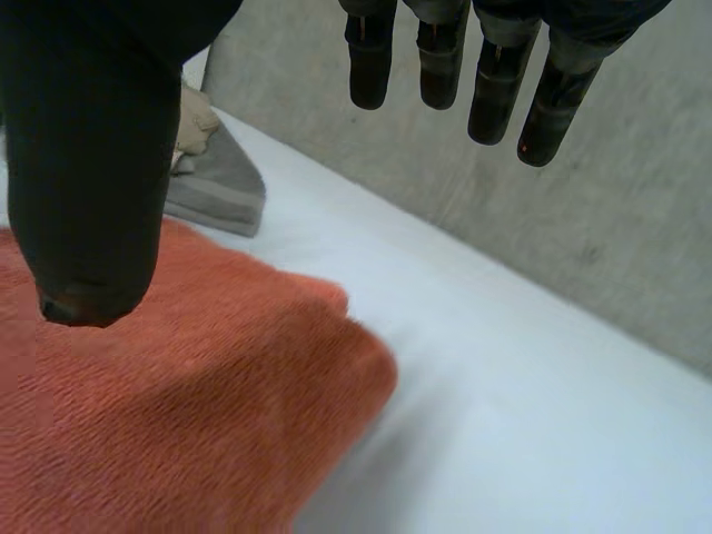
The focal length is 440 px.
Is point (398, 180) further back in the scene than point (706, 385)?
Yep.
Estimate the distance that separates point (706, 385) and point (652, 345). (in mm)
71
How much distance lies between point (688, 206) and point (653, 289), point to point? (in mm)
111
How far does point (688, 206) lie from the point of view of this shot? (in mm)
531
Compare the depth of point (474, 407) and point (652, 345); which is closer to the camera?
point (474, 407)
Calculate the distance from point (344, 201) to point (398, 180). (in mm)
131
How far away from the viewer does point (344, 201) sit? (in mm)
638
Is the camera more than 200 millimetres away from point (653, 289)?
Yep.
